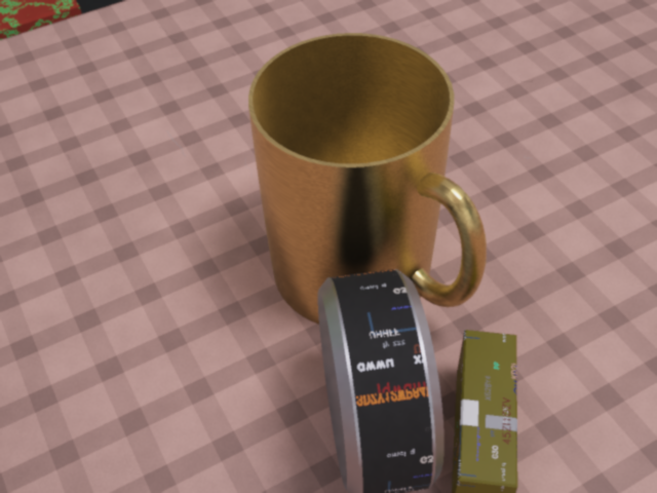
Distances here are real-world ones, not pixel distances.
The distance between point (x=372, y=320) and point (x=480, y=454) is 7.1 cm.
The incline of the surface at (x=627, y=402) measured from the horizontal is 0 degrees.
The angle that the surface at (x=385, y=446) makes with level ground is 61 degrees.
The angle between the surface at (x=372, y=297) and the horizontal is 15 degrees.
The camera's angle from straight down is 40 degrees.
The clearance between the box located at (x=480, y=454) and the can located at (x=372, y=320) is 0.7 cm.
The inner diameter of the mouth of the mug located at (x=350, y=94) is 7.9 cm.
